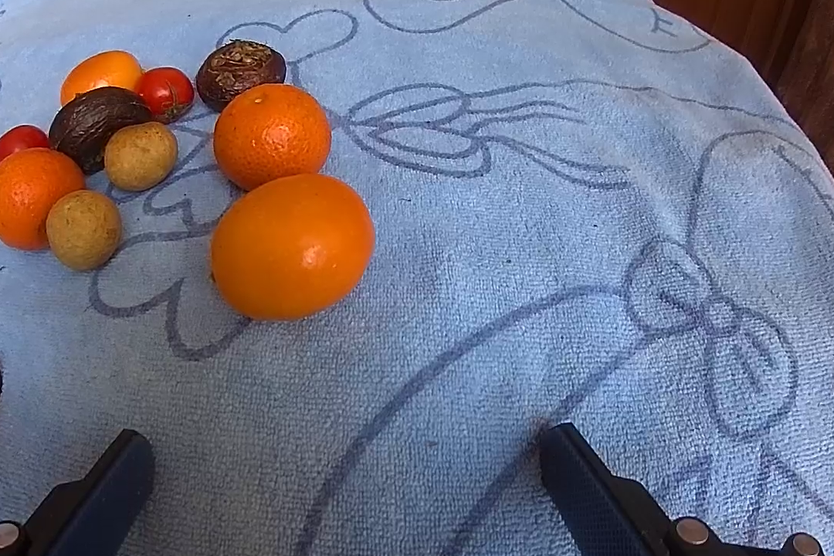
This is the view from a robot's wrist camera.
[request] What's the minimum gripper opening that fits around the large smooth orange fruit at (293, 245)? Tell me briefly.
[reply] For the large smooth orange fruit at (293, 245), the width is 1.7 in.
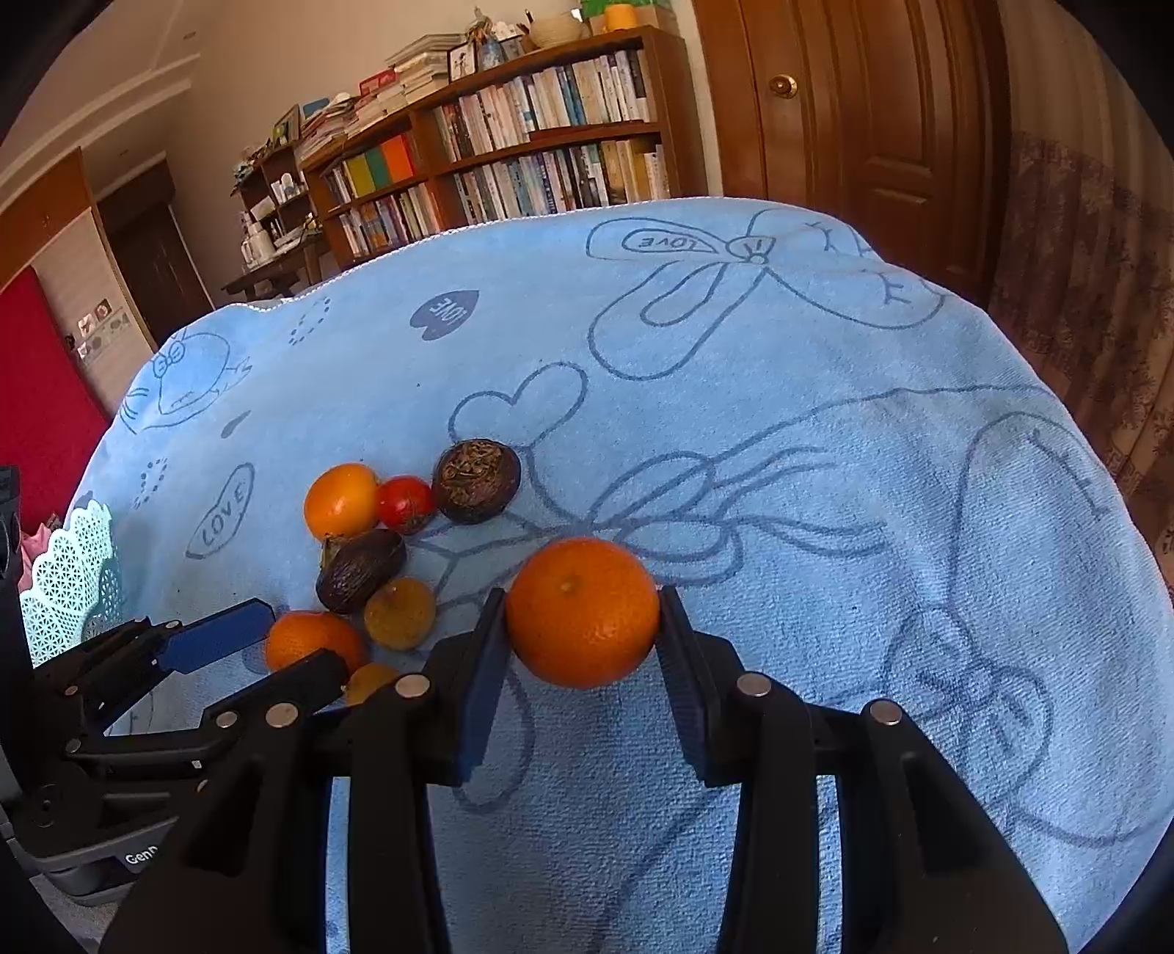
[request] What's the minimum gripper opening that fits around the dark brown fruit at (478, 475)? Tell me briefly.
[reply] For the dark brown fruit at (478, 475), the width is 1.5 in.
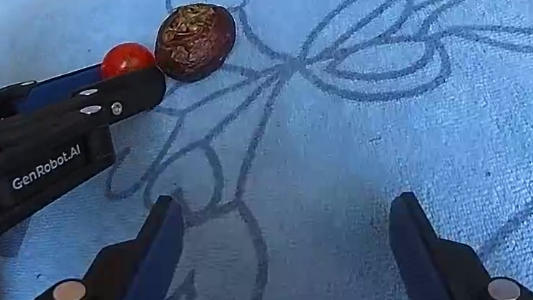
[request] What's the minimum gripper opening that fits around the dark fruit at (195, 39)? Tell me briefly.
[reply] For the dark fruit at (195, 39), the width is 1.4 in.
